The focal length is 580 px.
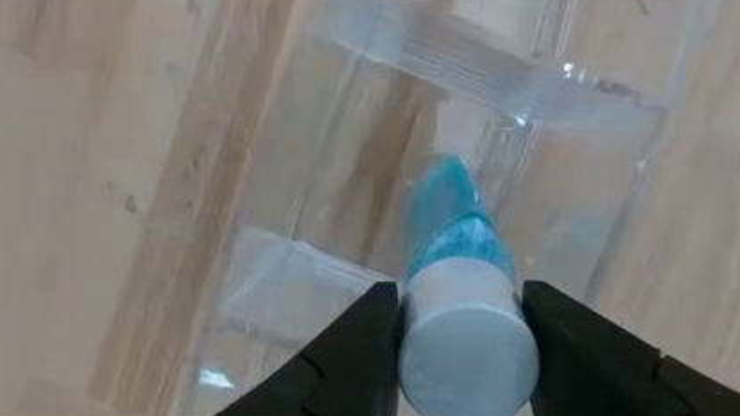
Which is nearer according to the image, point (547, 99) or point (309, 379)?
point (309, 379)

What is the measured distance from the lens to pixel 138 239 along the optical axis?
0.19 m

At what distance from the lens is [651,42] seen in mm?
179

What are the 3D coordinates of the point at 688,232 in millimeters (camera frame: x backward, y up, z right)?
(-186, -8, 106)

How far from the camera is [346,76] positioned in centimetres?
18.2

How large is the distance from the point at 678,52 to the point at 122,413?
0.709 ft

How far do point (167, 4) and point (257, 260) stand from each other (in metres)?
0.08

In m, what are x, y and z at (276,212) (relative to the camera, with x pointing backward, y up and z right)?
(-0.188, -0.001, -0.029)

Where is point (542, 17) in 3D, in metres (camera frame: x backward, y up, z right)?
(-0.178, 0.060, 0.054)

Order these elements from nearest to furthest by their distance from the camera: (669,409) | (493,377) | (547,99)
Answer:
(669,409)
(493,377)
(547,99)

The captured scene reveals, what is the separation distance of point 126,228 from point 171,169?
2.4cm

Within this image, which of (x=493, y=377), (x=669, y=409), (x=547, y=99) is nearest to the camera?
(x=669, y=409)

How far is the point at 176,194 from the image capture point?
188mm

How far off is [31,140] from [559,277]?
17.4 centimetres

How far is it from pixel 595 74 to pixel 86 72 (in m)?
0.16

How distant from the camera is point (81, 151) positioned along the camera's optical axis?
186 millimetres

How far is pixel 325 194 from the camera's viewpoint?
0.19 m

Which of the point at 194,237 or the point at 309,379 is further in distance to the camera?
the point at 194,237

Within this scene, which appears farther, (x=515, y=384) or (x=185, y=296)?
(x=185, y=296)

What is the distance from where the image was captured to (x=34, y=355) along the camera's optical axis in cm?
19.5

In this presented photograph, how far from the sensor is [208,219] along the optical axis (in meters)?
0.19

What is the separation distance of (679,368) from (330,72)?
138mm

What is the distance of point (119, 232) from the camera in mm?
189
